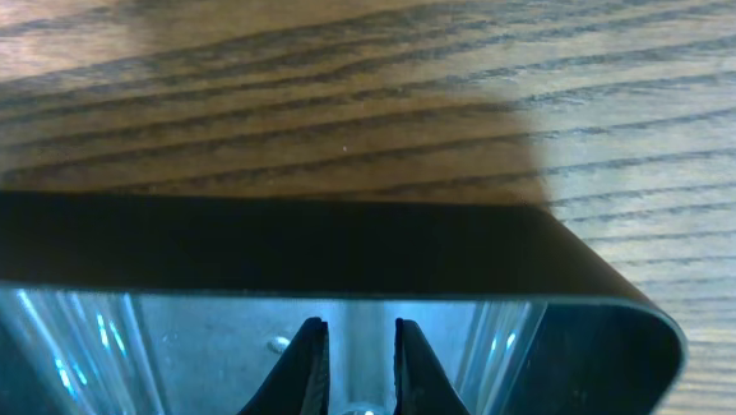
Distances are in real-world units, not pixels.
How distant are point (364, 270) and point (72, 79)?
0.08 meters

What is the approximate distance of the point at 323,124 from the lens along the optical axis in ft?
0.33

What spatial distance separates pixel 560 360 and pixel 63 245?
126 mm

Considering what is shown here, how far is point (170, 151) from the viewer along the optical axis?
105mm

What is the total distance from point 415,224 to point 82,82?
0.280 feet

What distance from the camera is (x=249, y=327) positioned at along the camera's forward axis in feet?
0.44

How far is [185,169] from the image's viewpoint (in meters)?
0.11

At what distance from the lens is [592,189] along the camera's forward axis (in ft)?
0.36

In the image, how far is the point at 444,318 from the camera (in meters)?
0.13

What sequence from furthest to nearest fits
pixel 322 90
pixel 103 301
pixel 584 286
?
pixel 103 301 > pixel 322 90 > pixel 584 286

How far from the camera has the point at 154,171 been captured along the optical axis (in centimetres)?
10.8

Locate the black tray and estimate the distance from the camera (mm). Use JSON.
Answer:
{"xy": [337, 243], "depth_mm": 88}

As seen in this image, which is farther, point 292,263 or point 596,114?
point 596,114

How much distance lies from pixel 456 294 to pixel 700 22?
0.08m

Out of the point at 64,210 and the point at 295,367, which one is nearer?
the point at 295,367

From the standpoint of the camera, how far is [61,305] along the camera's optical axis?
12.6cm

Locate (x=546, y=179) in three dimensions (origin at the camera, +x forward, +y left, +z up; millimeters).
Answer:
(110, -47, 7)

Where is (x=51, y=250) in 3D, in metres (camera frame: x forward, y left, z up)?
(0.080, 0.062, -0.009)
